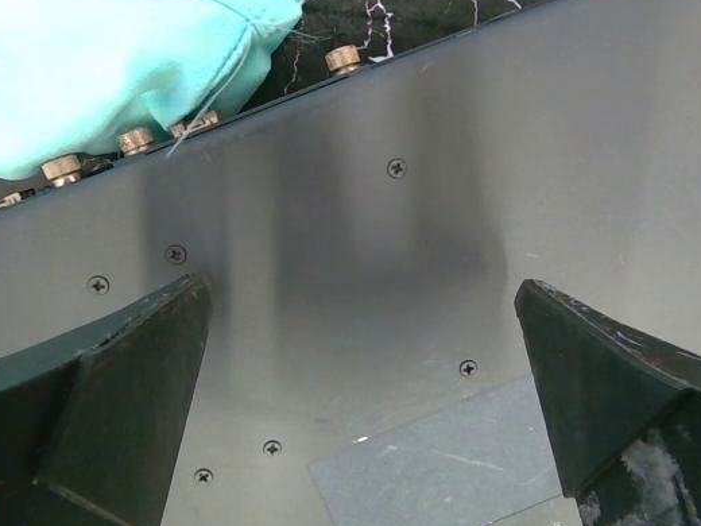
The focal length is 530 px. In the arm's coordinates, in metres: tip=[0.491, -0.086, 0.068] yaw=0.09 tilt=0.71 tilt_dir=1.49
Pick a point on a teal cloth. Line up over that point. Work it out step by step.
Teal cloth: pixel (90, 2)
Spot straight below the gripper: (364, 282)
Offset right in the image ≈ -0.077 m
Offset up in the image ≈ 0.080 m
Image right, in the arm's axes = (cos(yaw), sin(yaw)) = (cos(0.09), sin(0.09)) = (0.996, 0.090)
Image up, in the arm's axes = (-sin(yaw), cos(yaw)) = (-0.090, 0.996)
Move = offset right × image right + offset up × image up = -0.077 × (0.996, 0.090) + 0.080 × (-0.090, 0.996) = (-0.084, 0.073) m
Target = tip + move = (0.491, -0.086) + (-0.084, 0.073) = (0.407, -0.013) m
Length of the move = √((-0.084)² + 0.073²) = 0.111 m
Already lined up (within 0.02 m)? 0.111 ≥ 0.02, so no
